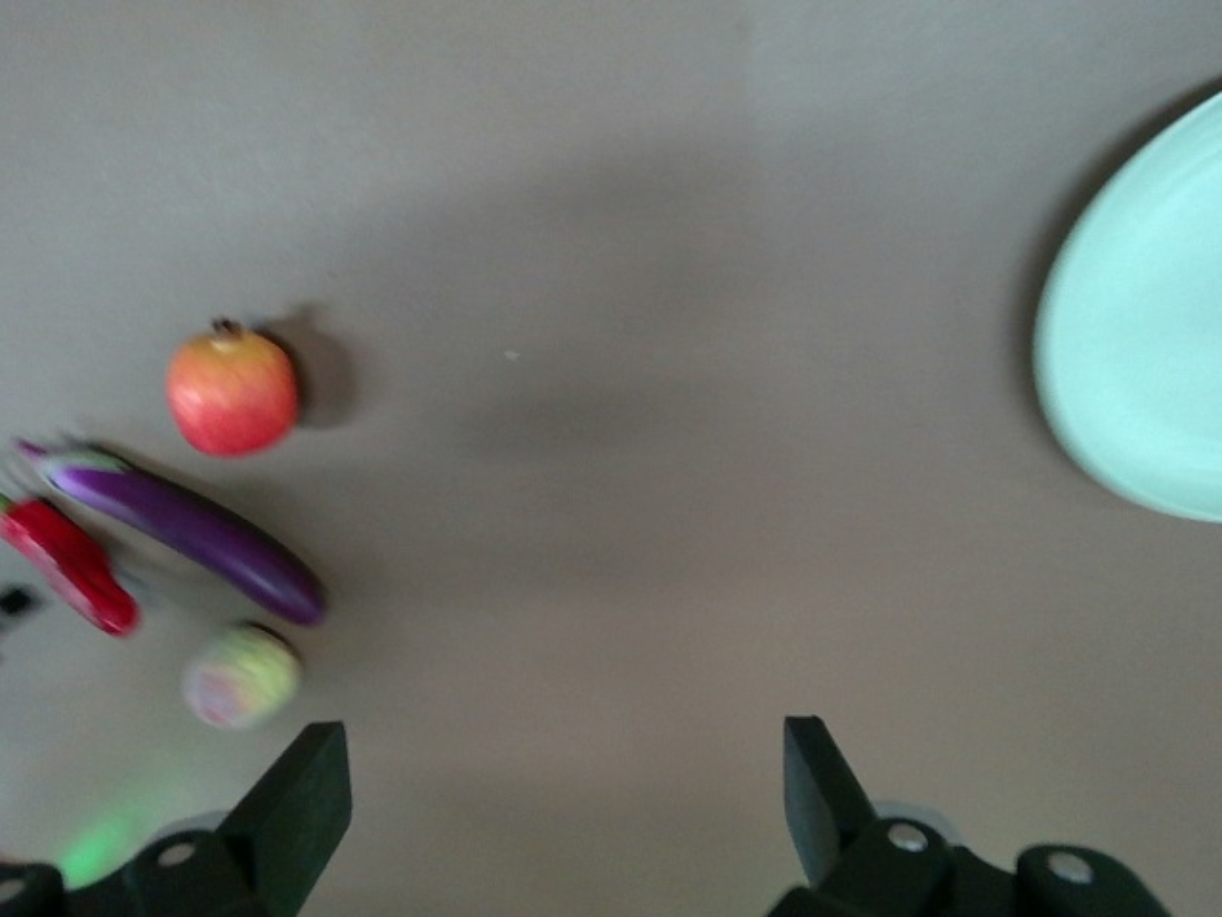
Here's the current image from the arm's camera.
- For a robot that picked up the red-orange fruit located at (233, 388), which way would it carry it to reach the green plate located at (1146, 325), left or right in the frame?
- right
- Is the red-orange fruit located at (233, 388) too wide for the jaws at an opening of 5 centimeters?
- yes
